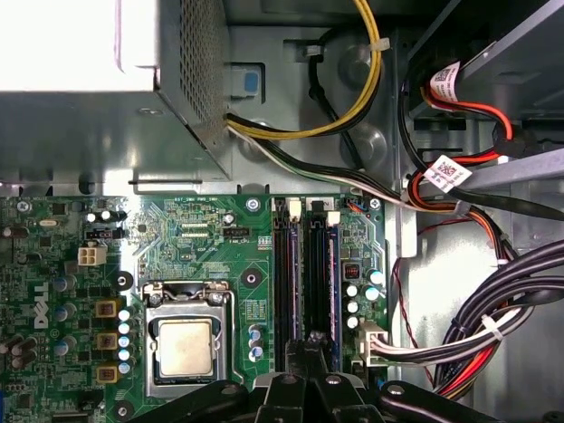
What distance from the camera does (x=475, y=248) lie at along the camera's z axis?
0.767ft

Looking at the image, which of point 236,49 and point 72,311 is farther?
point 236,49

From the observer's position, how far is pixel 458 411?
0.292ft

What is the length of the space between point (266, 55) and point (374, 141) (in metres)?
0.087

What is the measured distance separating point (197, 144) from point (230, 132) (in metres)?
0.106

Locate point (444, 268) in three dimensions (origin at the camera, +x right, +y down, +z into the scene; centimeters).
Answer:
(10.5, 3.7, 23.2)

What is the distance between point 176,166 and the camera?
16.4cm

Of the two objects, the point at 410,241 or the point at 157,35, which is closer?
the point at 157,35

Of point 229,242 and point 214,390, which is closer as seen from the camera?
point 214,390

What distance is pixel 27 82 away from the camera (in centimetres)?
7.0

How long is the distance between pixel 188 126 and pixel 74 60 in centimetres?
3.4

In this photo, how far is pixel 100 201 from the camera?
0.680 ft

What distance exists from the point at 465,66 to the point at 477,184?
0.188 ft

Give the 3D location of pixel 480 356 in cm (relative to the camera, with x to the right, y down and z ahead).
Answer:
(9.1, 6.7, 16.2)

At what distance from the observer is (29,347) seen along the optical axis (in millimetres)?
201

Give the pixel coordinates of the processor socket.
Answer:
(186,342)

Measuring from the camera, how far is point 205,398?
10.0 centimetres

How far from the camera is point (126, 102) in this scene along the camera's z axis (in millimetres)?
77
